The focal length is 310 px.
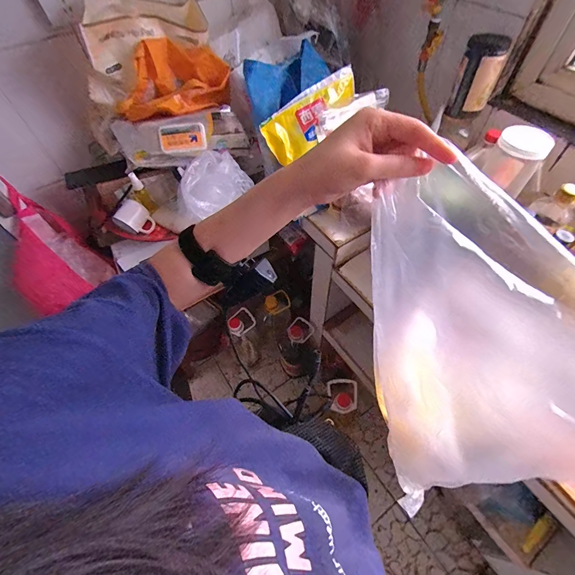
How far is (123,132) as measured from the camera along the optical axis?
64.1 cm

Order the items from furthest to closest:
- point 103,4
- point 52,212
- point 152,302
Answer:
point 52,212, point 103,4, point 152,302

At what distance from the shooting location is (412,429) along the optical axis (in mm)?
391

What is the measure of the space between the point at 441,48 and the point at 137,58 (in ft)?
2.352

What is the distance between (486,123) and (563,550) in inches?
41.90

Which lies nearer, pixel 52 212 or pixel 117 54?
pixel 117 54

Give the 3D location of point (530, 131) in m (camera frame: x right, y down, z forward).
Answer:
(0.430, -0.276, 0.552)

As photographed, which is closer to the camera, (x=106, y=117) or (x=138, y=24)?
(x=138, y=24)

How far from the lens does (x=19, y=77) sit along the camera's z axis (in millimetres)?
684

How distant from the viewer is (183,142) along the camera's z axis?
0.668 meters

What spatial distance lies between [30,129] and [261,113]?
70.2cm

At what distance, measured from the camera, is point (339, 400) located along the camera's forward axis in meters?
1.007

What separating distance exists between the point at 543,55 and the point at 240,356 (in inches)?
46.90

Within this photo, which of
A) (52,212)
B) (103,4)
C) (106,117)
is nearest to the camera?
(103,4)

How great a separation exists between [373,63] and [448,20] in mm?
183

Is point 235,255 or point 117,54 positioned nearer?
point 235,255

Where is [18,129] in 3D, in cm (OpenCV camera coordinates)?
(-75.9, -44.7, 88.1)

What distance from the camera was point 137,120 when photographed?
645mm

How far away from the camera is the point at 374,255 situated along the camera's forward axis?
0.966 ft

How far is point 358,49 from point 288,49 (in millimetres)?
208

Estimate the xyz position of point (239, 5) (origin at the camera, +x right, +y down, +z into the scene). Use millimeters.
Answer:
(-118, -690, 764)

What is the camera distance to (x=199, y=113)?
674mm

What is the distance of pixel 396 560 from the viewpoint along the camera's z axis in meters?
1.054
